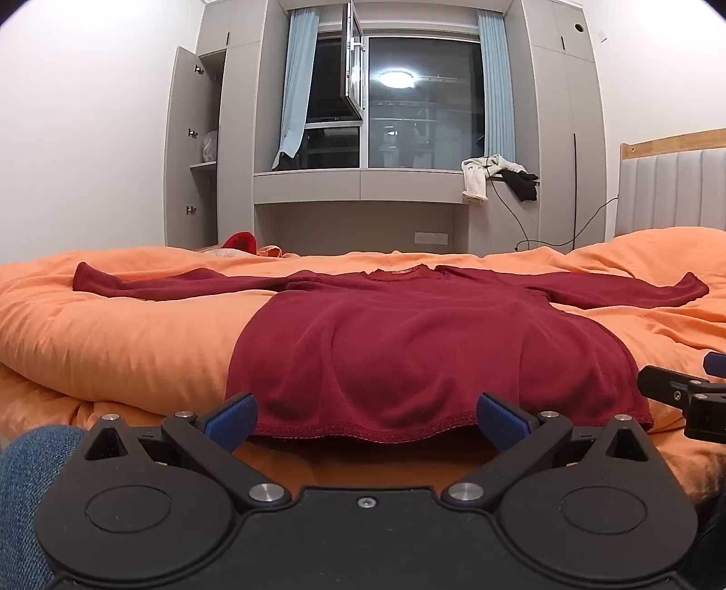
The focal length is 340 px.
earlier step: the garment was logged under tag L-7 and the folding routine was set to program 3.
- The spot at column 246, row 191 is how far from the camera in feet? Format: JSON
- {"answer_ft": 7.1}
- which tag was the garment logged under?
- tag L-7
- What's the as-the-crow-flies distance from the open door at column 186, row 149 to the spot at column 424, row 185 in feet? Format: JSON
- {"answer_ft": 5.8}
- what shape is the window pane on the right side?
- rectangular
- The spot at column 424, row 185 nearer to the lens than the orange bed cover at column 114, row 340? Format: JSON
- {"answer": false}
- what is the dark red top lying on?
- the dark red top is lying on the orange bedding.
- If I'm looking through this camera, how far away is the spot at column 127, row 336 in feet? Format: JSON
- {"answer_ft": 0.9}
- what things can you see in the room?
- a bed, a long-sleeved top, cabinets, a window, curtains and some clothes
